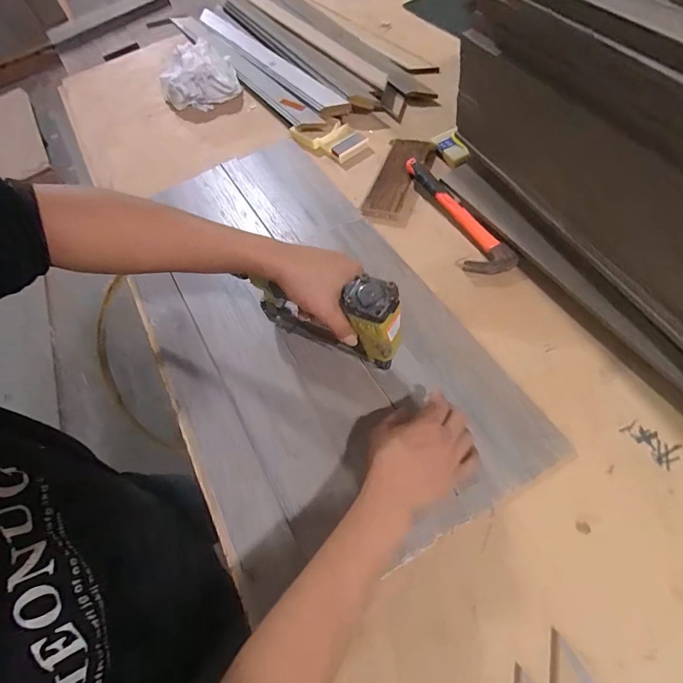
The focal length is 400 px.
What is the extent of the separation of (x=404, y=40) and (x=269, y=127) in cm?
39.4

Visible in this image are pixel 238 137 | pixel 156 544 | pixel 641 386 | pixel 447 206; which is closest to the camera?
pixel 156 544

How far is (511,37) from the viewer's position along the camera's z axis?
466 mm

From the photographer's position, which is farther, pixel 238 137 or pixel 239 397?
pixel 238 137

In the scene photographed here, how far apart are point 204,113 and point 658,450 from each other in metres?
0.96

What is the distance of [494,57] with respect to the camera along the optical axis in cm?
49.5

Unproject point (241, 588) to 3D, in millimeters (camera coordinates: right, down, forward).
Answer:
(-102, 253, 414)

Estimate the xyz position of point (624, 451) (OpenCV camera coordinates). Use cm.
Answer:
(30.5, 11.8, 43.4)

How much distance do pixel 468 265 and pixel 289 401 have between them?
31.6 centimetres

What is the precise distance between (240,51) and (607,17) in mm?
818

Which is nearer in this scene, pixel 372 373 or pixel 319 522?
pixel 319 522

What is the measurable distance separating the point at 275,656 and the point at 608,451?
38.2cm

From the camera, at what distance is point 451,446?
391 millimetres

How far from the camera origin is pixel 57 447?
31.7 centimetres

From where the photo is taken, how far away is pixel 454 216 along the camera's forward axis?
0.62 m

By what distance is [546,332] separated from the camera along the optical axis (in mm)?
518

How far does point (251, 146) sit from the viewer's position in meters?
0.78

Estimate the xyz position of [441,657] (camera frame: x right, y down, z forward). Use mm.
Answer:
(92, 291, 371)

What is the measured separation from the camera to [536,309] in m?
0.54

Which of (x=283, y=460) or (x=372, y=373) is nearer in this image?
(x=283, y=460)

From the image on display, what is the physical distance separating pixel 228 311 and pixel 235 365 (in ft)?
0.28

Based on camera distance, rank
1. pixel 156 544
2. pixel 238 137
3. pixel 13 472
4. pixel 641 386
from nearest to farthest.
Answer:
pixel 13 472
pixel 156 544
pixel 641 386
pixel 238 137

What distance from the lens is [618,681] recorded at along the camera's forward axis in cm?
34.2
